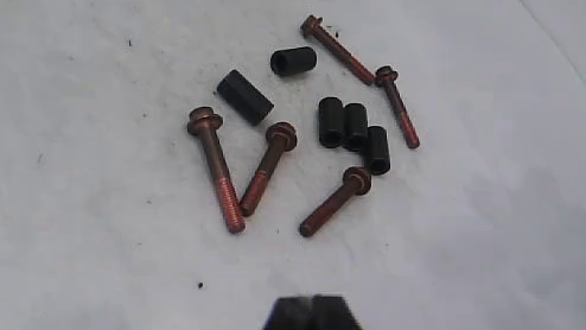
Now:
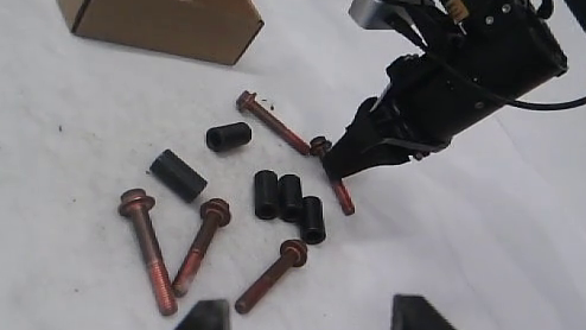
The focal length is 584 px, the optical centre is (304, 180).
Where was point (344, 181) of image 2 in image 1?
[409, 113]
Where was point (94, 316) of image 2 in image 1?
[165, 228]
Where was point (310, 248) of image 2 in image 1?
[373, 178]
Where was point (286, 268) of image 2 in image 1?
[349, 196]
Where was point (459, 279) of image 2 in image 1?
[523, 219]
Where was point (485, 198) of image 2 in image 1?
[553, 140]
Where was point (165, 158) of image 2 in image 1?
[232, 78]
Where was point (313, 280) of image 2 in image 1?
[376, 209]
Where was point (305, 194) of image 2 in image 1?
[370, 123]
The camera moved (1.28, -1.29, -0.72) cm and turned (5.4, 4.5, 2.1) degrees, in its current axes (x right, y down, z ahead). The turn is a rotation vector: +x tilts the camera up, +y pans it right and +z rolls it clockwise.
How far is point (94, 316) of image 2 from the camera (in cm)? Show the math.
Same point in image 1: (165, 228)
Lens distortion: small
With the camera's turn undone = (165, 228) rotated by (-5.4, -4.5, -2.1) degrees = (116, 292)
Shift in y = 292 − 316 = -24 px
Pixels from centre = 292 − 180 = 112 px
Depth = (focal length × move down − pixels from centre × move ahead) / shift = (584 × (-1.29) − 112 × (-0.72)) / (-24) = (-753.36 − (-80.64)) / (-24) = -672.72 / (-24) = 28.0 cm
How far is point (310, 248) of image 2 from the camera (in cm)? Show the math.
Same point in image 1: (373, 178)
Lens distortion: small
With the camera's turn undone = (373, 178) rotated by (-5.4, -4.5, -2.1) degrees = (328, 231)
Shift in x = 328 − 310 = 18 px
Pixels from centre = 328 − 304 = 24 px
Depth = (focal length × move right − pixels from centre × move ahead) / shift = (584 × 1.28 − 24 × (-0.72)) / 18 = (747.52 − (-17.28)) / 18 = 764.8 / 18 = 42.5 cm
